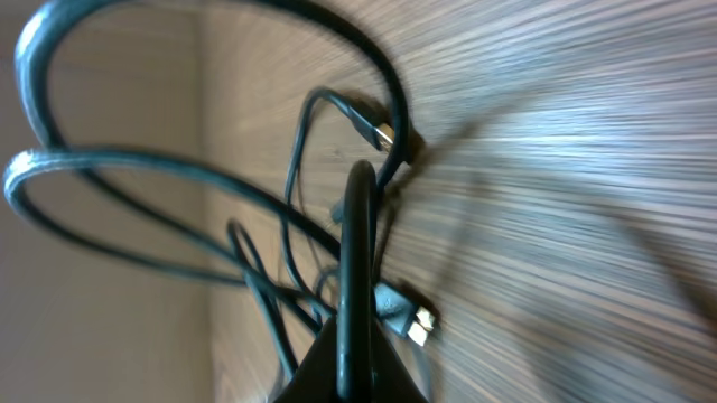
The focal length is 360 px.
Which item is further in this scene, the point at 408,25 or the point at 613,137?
the point at 408,25

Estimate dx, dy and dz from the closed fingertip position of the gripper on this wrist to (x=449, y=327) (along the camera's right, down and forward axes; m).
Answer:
(0.033, 0.009, 0.030)

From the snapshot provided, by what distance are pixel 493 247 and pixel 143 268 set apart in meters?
0.684

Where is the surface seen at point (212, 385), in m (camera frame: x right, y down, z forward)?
(-0.288, 0.374, 0.730)

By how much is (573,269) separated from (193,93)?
67.8cm

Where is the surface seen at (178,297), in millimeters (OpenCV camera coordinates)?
(-328, 180, 673)

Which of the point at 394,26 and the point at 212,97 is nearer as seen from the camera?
the point at 394,26

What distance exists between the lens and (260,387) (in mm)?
382

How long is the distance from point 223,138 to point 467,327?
437 millimetres

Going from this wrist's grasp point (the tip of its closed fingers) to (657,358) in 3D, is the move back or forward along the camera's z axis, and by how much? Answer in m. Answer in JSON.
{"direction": "back", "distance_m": 0.022}

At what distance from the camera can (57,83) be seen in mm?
557

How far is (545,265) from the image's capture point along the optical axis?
0.093 metres

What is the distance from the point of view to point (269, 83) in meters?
0.289

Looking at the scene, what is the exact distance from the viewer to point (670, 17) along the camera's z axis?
0.068 m

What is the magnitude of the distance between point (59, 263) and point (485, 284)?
711 millimetres

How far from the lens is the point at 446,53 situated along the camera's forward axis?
0.389 ft

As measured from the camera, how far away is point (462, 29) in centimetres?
11.2

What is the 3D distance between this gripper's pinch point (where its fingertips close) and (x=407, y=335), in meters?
0.056

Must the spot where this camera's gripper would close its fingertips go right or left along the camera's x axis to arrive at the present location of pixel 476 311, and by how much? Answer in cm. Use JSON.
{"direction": "right", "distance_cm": 3.8}

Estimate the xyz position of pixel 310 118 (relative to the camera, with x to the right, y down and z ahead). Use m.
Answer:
(-0.027, -0.050, 0.221)

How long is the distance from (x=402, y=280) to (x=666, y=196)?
94 mm

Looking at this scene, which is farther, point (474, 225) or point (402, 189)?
point (402, 189)

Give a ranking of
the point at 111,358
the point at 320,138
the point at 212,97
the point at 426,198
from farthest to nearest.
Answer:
the point at 111,358 > the point at 212,97 > the point at 320,138 > the point at 426,198

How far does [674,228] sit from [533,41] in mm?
54

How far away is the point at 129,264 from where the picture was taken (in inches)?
24.82

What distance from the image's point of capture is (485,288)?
0.110 metres

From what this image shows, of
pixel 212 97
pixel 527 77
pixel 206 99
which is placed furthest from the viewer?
pixel 206 99
